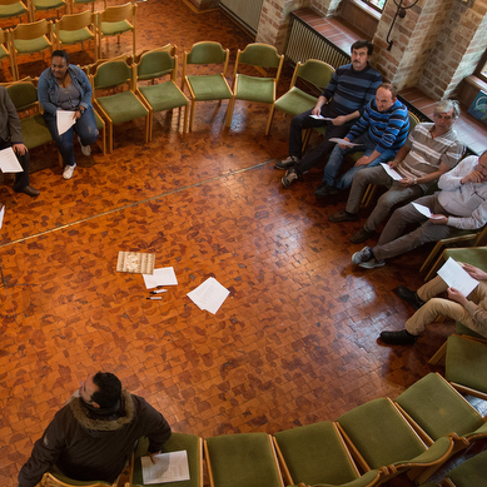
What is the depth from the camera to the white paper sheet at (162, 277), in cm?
497.7
